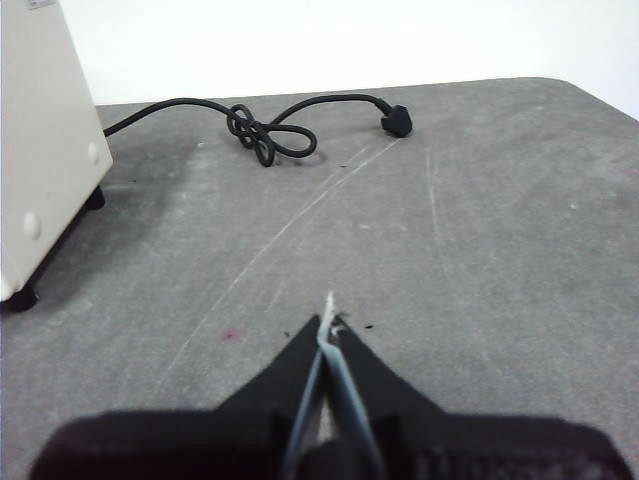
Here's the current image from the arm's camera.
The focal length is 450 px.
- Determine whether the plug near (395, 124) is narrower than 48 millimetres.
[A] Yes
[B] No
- A
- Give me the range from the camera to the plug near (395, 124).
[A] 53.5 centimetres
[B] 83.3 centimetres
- A
